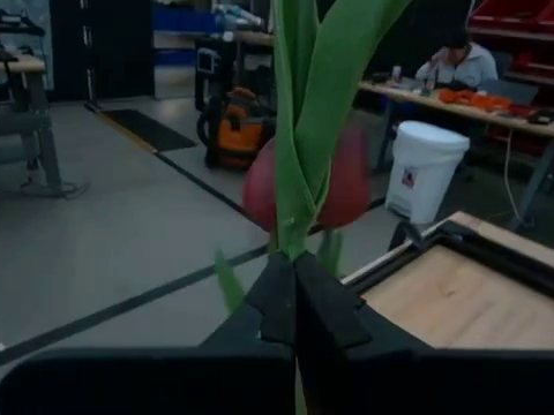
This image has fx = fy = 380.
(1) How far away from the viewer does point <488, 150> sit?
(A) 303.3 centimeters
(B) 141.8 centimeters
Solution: A
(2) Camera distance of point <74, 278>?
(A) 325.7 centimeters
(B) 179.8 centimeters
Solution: B
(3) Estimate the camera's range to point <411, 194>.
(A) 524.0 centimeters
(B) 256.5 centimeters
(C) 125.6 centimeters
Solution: B
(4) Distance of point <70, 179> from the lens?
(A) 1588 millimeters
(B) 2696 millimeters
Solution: B
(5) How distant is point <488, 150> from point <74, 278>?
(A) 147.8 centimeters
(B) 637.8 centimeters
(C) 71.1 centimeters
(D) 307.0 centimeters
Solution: D
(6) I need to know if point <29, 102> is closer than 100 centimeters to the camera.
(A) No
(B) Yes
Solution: A
